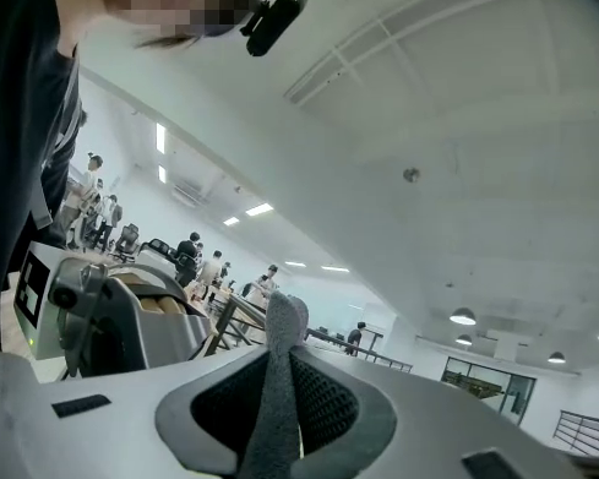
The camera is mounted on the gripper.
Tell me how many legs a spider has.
A spider has eight legs.
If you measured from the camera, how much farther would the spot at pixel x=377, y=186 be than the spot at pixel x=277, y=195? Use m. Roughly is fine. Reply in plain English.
The camera's distance to the spot at pixel x=377, y=186 is greater than its distance to the spot at pixel x=277, y=195 by 0.8 m.
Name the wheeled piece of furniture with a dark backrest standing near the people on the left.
An office chair.
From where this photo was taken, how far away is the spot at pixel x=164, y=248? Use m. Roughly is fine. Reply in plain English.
Seen from the camera, the spot at pixel x=164, y=248 lies at a depth of 2.5 m.
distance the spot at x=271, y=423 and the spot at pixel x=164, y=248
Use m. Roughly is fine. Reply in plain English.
The 3D distance between the spot at x=271, y=423 and the spot at pixel x=164, y=248 comes to 3.2 m.
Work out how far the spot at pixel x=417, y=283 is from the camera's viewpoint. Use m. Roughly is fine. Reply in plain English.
In camera coordinates, the spot at pixel x=417, y=283 has a depth of 4.2 m.
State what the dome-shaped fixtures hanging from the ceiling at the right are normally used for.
They are normally used to light up a room.
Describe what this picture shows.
A tilted wide-angle view shows a large white room with several people in the background, a grey device in the foreground, and someone leaning in close at the upper left.
